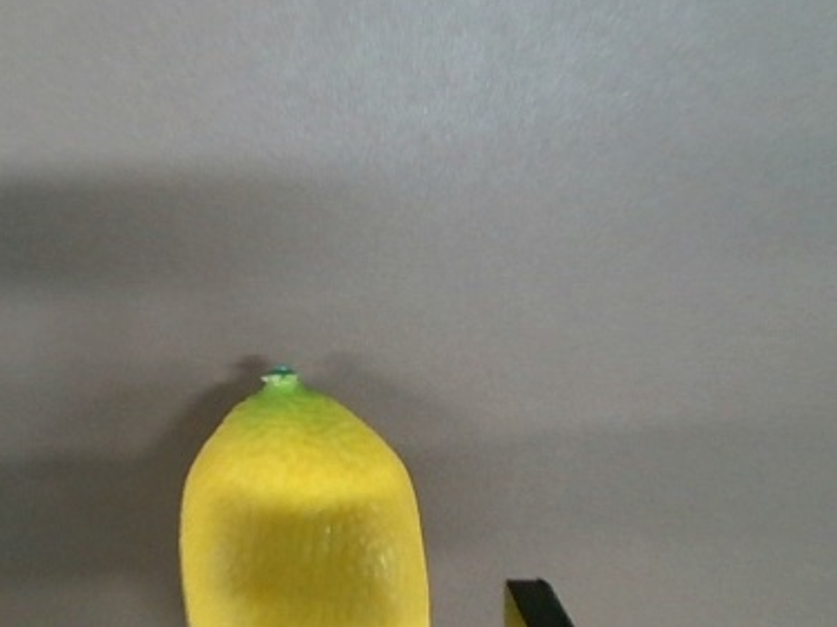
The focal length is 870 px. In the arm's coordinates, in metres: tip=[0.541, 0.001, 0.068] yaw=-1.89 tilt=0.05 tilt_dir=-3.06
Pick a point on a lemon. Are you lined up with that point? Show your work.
Lemon: pixel (300, 529)
Where the gripper would land: (253, 567)
Offset right in the picture ≈ 0.010 m
Offset up in the picture ≈ 0.008 m
Picture right, in the arm's axes = (cos(yaw), sin(yaw)) = (cos(-1.89), sin(-1.89)) = (-0.314, -0.949)
Picture up, in the arm's axes = (-sin(yaw), cos(yaw)) = (0.949, -0.314)
Move = offset right × picture right + offset up × picture up = 0.010 × (-0.314, -0.949) + 0.008 × (0.949, -0.314) = (0.004, -0.012) m
New position = tip + move = (0.541, 0.001) + (0.004, -0.012) = (0.545, -0.011) m
Length of the move = √(0.004² + (-0.012)²) = 0.013 m
Lined up (within 0.02 m)? 0.013 < 0.02, so yes
